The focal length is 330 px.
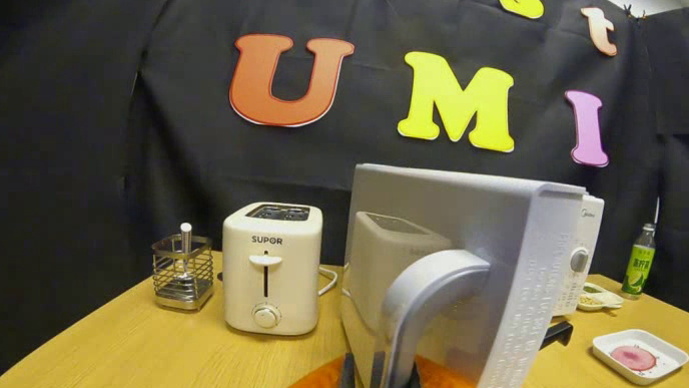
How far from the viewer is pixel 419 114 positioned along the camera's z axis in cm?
81.9

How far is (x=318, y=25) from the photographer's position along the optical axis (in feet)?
2.602

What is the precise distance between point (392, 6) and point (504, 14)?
0.389 metres

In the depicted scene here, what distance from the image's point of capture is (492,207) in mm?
113

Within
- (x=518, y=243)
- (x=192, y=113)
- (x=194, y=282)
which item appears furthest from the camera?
(x=192, y=113)

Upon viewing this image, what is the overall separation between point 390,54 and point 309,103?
0.274 metres

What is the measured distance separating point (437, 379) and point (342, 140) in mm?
745

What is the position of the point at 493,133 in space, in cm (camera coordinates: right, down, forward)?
(41.4, -20.3, 82.3)

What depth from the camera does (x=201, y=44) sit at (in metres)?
0.752

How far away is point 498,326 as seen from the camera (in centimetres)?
9.8

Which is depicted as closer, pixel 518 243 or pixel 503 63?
pixel 518 243

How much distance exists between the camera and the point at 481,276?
0.108 meters

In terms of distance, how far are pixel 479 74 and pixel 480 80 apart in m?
0.023

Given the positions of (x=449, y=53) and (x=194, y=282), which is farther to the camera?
(x=449, y=53)

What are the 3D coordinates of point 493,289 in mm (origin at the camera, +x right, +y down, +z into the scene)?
(55, 40, 105)

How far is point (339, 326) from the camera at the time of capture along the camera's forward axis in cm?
40.7

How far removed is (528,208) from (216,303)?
466mm

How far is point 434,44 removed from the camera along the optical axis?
2.690 feet

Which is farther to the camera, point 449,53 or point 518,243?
point 449,53

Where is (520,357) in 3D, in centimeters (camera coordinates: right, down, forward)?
(7.1, 7.6, 10.1)

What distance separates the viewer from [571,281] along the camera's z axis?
16.39 inches

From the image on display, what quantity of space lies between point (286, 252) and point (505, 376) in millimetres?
292

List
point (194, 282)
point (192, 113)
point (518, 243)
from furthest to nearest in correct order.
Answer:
point (192, 113) → point (194, 282) → point (518, 243)
